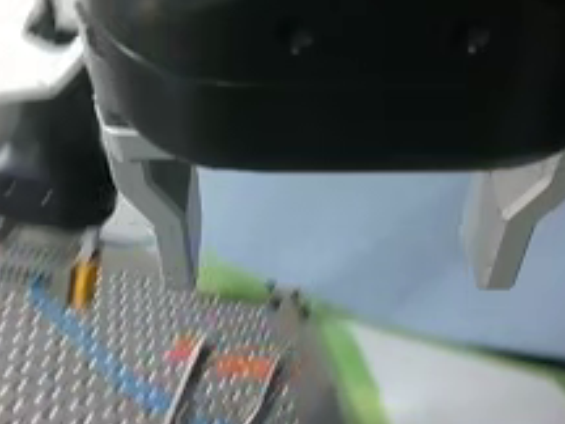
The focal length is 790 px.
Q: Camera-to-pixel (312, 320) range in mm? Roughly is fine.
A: Approximately 709 mm
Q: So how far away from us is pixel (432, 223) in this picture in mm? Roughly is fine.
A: Approximately 981 mm
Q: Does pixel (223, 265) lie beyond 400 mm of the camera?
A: Yes
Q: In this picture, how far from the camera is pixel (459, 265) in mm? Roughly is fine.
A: Approximately 922 mm
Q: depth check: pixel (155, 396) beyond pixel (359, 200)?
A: No
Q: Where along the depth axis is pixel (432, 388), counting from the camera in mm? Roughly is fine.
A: Approximately 678 mm
